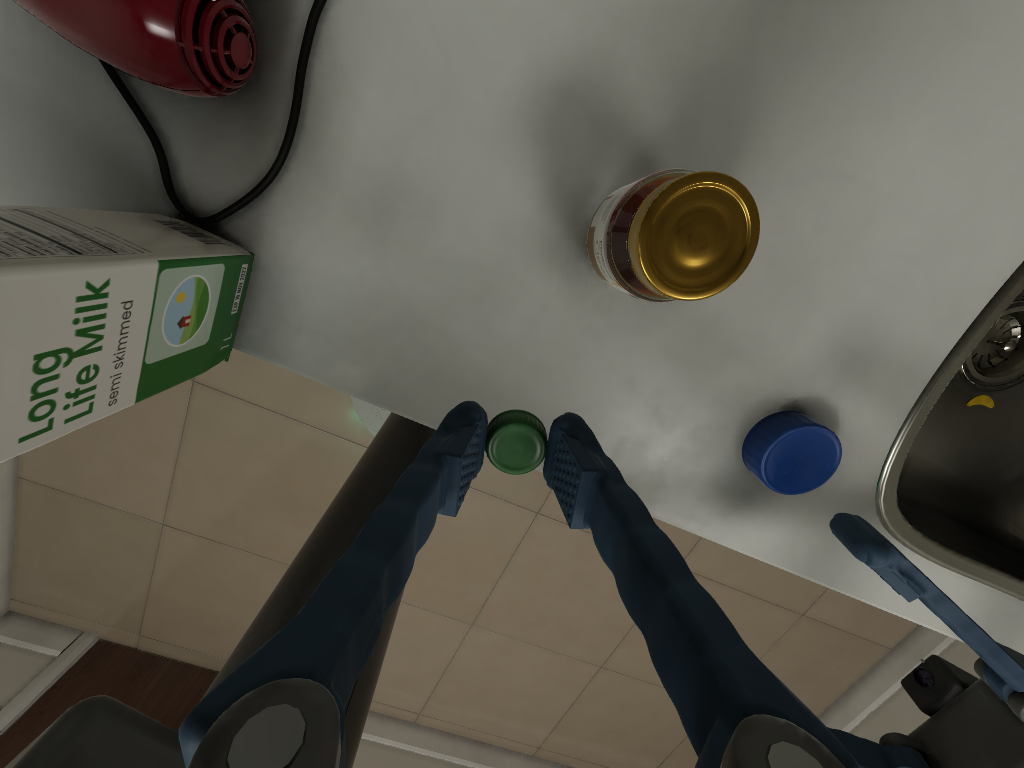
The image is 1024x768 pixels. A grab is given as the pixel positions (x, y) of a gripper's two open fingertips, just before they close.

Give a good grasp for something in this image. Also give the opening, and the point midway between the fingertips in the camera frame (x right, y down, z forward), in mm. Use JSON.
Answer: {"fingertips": [[745, 483], [824, 409]], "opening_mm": 85, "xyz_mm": [225, 53, 333]}

